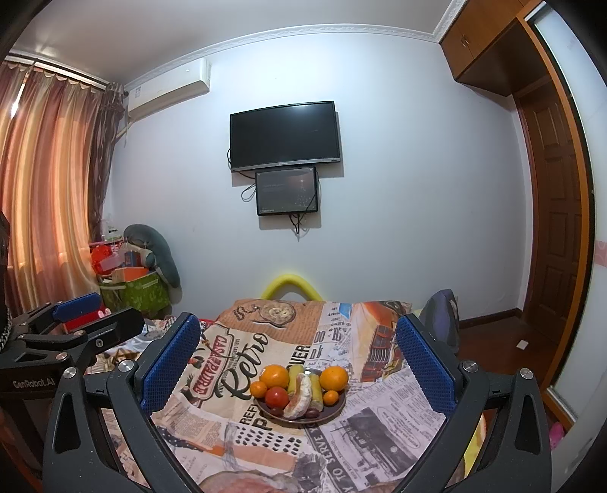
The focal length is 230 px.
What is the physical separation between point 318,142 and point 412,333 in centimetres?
146.8

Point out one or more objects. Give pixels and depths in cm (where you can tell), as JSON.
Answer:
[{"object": "green-yellow banana", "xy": [293, 374]}, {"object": "television", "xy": [285, 135], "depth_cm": 138.5}]

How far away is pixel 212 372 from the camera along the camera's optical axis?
1.712 ft

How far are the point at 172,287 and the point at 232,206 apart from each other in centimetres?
84.7

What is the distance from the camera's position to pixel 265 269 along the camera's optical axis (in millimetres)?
1609

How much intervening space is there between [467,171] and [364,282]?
1152mm

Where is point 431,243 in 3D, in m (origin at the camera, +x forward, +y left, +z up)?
(1.439, -0.939, 0.057)

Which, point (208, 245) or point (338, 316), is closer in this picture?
point (338, 316)

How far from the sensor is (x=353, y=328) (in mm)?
687

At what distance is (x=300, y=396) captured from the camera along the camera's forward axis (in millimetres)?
385

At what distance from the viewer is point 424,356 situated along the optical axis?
85mm

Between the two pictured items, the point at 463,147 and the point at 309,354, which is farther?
the point at 463,147

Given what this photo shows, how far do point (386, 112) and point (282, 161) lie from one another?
2.690 ft

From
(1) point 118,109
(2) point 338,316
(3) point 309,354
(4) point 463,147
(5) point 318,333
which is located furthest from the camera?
(1) point 118,109

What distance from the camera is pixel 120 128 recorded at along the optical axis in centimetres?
158.8

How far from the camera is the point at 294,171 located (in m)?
1.410

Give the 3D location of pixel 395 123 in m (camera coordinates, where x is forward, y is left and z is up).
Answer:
(1.346, -0.686, 0.882)

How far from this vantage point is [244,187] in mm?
1541
